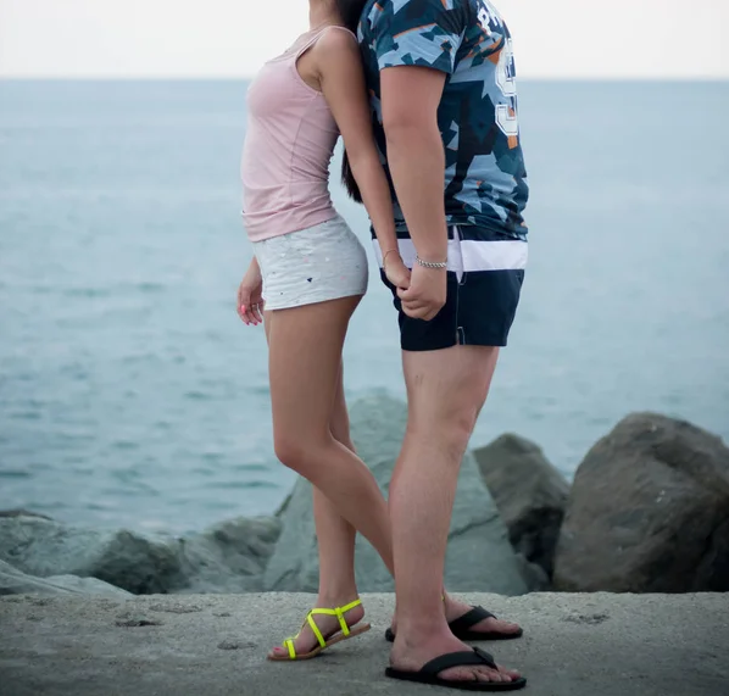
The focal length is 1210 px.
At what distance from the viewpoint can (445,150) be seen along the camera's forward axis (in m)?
2.88

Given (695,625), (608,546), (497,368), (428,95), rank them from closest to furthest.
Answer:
1. (428,95)
2. (695,625)
3. (608,546)
4. (497,368)

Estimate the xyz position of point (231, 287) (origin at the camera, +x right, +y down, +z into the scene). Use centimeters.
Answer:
(-247, -113, 2244)

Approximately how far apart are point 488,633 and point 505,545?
193 cm

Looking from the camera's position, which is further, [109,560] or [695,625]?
[109,560]

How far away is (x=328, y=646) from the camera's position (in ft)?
10.6

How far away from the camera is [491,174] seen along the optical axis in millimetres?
2891

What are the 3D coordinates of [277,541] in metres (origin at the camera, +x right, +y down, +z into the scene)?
(-0.40, 0.88, 5.54)

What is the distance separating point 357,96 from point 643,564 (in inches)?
106

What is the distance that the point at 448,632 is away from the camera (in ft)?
9.73

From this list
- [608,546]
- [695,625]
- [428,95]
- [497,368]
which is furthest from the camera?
[497,368]

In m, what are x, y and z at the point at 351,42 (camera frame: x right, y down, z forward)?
(-0.03, -0.72, 2.85)

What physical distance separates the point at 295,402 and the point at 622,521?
2371 millimetres

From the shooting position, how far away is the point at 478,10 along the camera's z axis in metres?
2.79

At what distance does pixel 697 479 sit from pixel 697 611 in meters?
1.37

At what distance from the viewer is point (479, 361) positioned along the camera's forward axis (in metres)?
2.92

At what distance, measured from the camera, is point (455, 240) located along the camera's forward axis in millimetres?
2861

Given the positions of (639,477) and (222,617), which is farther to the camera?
(639,477)

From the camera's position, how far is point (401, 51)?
106 inches

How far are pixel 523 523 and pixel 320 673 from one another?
2768 mm

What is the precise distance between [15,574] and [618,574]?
2.31 meters

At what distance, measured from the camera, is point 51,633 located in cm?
334

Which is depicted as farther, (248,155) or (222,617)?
(222,617)
